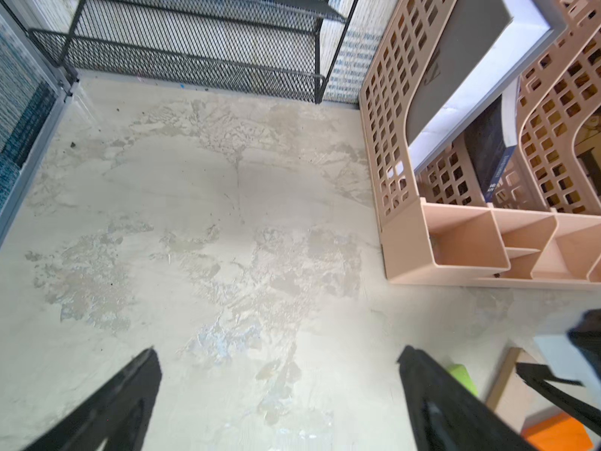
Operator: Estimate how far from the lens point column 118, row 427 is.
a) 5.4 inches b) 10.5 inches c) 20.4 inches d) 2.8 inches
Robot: d
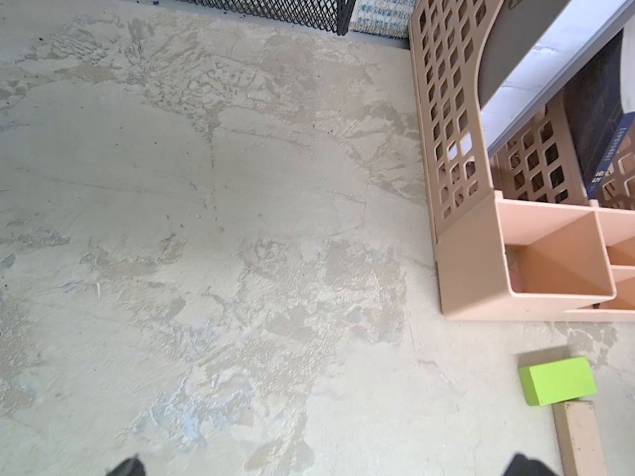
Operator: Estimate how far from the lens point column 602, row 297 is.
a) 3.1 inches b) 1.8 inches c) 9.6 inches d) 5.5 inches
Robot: c
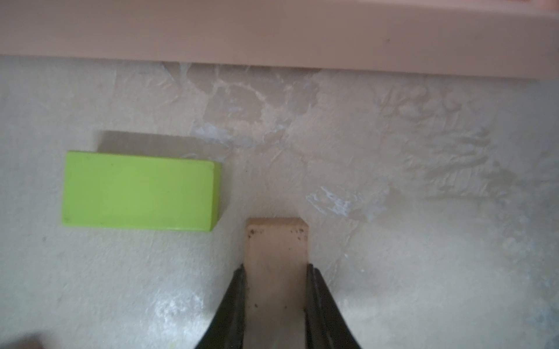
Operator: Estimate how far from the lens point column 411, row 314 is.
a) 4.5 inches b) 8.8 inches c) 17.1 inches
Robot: a
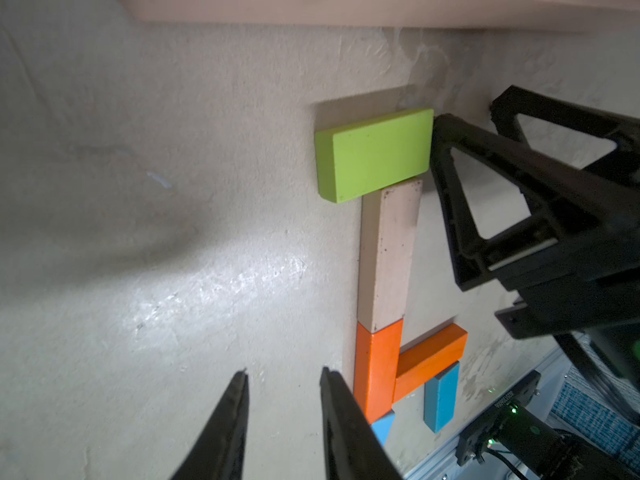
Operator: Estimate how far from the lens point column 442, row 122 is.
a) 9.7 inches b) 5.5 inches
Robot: b
